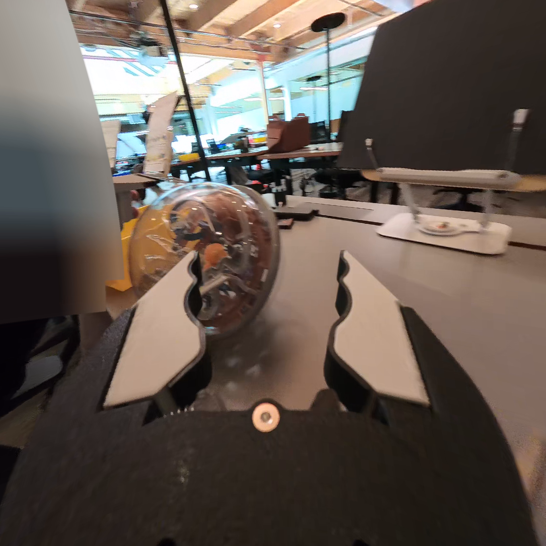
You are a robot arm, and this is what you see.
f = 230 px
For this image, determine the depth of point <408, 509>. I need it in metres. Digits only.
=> 0.040
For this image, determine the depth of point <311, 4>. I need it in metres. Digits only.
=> 4.810
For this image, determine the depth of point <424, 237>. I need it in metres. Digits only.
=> 0.496
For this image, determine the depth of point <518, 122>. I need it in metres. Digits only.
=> 0.327
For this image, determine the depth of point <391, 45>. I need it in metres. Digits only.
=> 0.468
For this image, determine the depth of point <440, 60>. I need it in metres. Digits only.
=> 0.402
